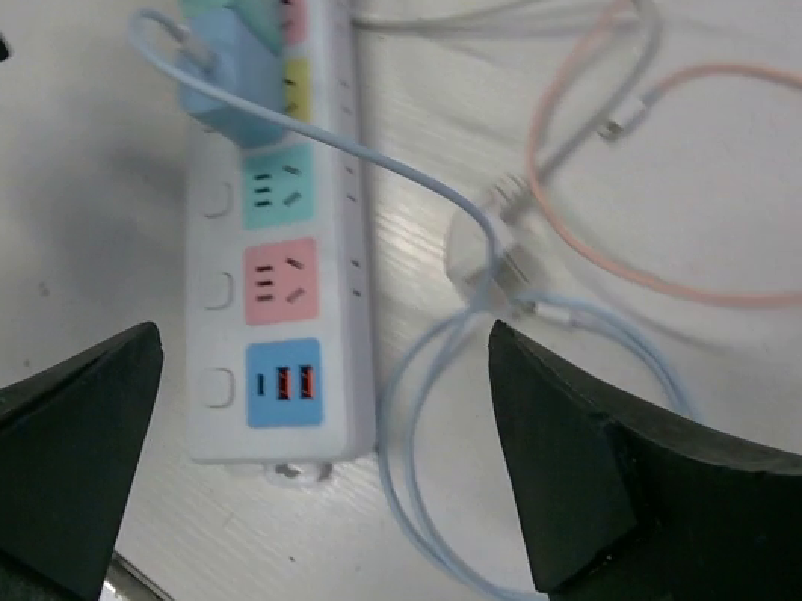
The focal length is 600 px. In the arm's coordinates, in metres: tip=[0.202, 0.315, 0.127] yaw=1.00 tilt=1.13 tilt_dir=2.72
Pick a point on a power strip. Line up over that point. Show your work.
Power strip: at (278, 307)
Going straight down, the gripper lands at: (417, 367)
Gap right in the image ≈ -0.051 m
Gap up in the image ≈ 0.023 m
Image right, in the arm's axes = (cos(yaw), sin(yaw)) = (cos(1.00), sin(1.00)) = (0.540, 0.841)
Image up, in the arm's axes = (-sin(yaw), cos(yaw)) = (-0.841, 0.540)
Move = gap right * image right + gap up * image up = -0.051 * (0.540, 0.841) + 0.023 * (-0.841, 0.540) = (-0.047, -0.030) m
Goal = tip + move = (0.202, 0.315) + (-0.047, -0.030) = (0.155, 0.285) m
Distance to move = sqrt((-0.047)^2 + (-0.030)^2) = 0.056 m
Lined up before moving (within 0.02 m)? 0.056 >= 0.02, so no
